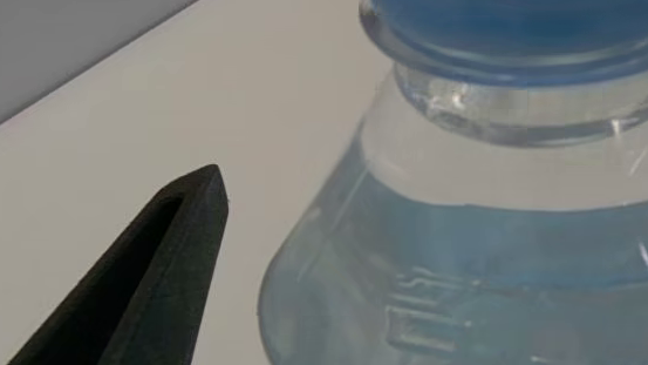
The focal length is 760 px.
Between the surface at column 95, row 90 and the surface at column 249, row 305, the one that lies farther from the camera is the surface at column 95, row 90.
Looking through the camera, the surface at column 178, row 13 is about 518 mm away.
The camera sees the surface at column 231, row 316 at a depth of 274 mm.
